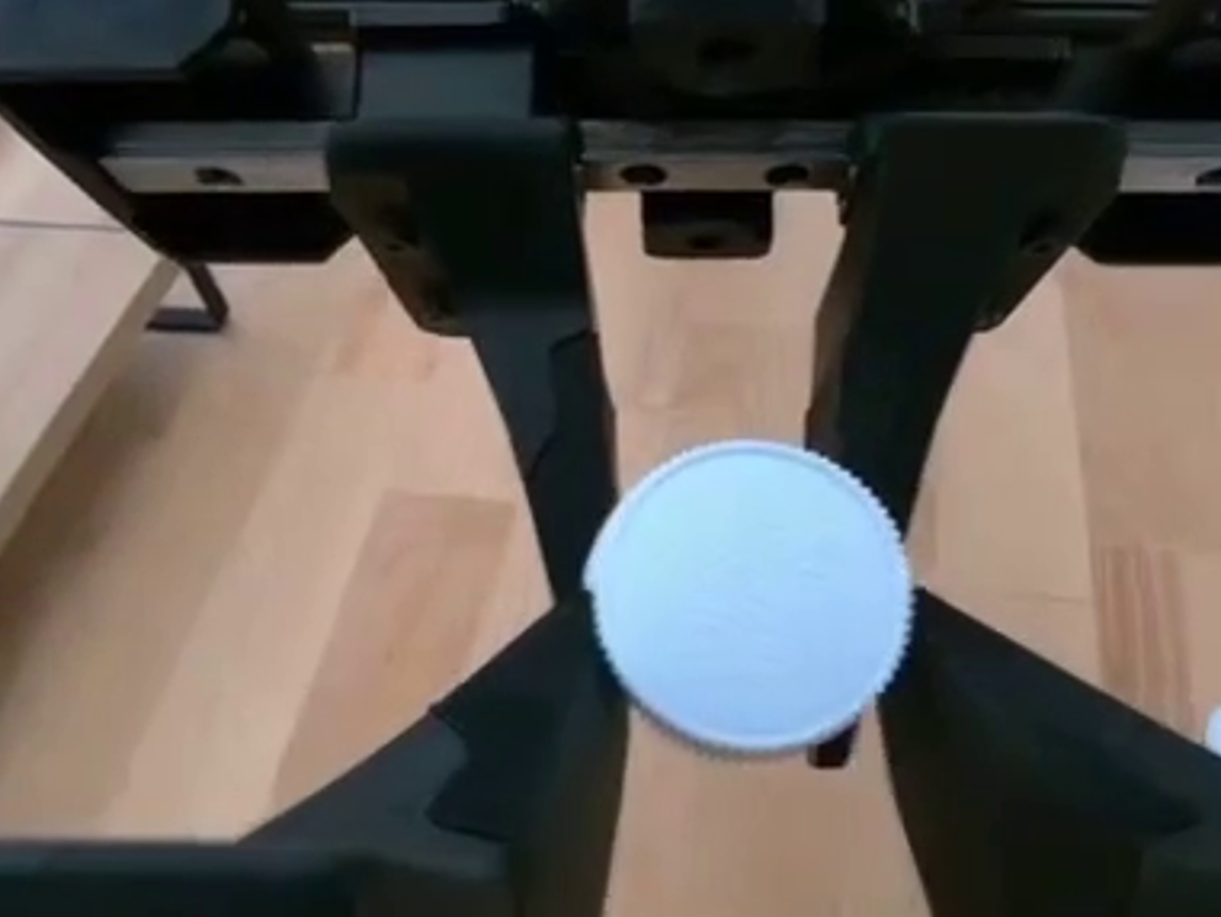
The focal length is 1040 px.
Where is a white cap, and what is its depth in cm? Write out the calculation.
Position in the image: (748, 594)
Edges: (609, 514), (893, 677)
Apparent size = √((893 − 609)² + (677 − 514)²) = 327 px
Actual size ≈ 2.6 cm
Depth = focal length × actual size ÷ apparent size = 1040 × 2.6 ÷ 327 = 8.3 cm
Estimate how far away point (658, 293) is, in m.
0.415
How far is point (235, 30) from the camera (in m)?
0.123
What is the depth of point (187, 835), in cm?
29.3
